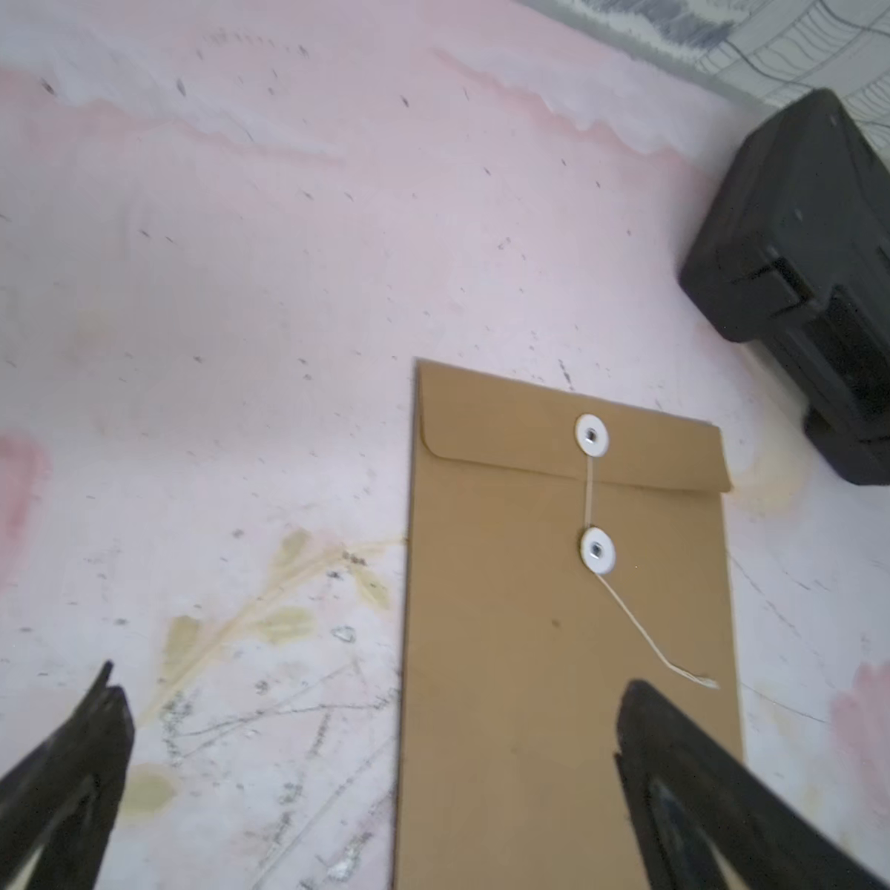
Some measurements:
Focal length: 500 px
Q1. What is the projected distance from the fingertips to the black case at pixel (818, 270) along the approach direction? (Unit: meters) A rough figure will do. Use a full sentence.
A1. The remaining forward travel before the fingers are even with the black case at pixel (818, 270) is 0.27 meters.

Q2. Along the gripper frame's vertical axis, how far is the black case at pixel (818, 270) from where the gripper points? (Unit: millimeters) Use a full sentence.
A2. In gripper coordinates, the vertical correction needed to align with the black case at pixel (818, 270) is 30 millimeters up.

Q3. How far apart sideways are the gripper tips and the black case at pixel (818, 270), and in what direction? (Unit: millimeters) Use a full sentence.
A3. The off-center distance of the black case at pixel (818, 270) from the gripper centerline is 288 millimeters to the right.

